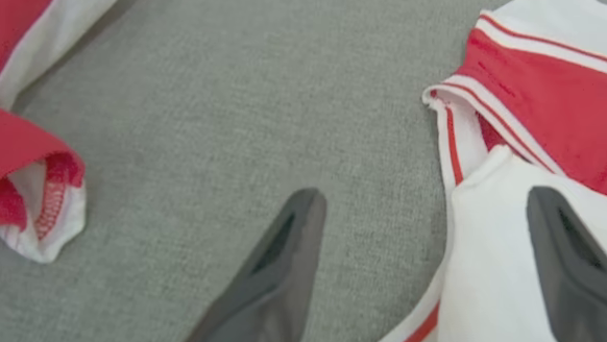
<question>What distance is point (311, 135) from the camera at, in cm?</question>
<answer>21.1 cm</answer>
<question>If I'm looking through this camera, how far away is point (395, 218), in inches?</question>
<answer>7.3 in</answer>
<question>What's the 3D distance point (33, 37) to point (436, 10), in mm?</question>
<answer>194 mm</answer>
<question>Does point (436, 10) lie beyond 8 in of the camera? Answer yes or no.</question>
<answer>yes</answer>
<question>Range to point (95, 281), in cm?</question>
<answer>17.1 cm</answer>
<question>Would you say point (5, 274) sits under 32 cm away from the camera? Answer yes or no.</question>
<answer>yes</answer>
